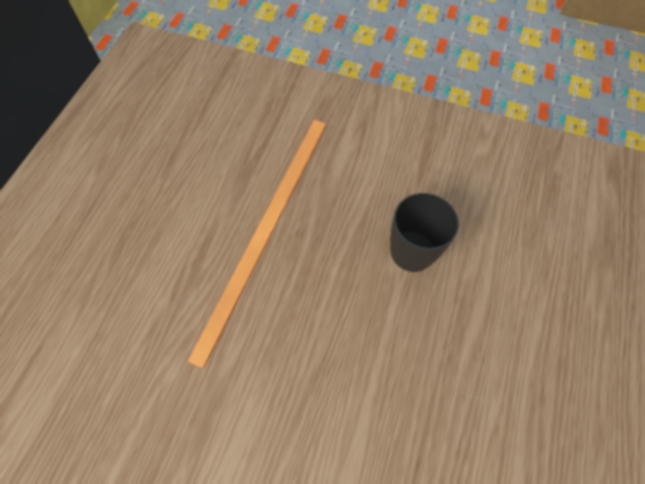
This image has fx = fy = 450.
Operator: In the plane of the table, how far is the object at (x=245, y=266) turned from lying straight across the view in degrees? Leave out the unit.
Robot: 68
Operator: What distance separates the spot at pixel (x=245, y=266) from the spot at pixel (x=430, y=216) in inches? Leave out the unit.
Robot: 7
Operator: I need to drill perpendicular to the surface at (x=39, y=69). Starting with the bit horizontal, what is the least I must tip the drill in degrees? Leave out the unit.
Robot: 0
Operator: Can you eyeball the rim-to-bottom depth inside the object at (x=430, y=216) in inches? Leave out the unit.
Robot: 2
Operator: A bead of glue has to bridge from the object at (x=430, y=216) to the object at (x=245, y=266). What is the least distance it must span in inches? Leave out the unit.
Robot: 4
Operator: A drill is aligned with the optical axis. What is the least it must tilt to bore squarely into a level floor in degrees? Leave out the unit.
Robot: 26
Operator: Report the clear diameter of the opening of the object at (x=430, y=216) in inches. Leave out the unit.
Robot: 2
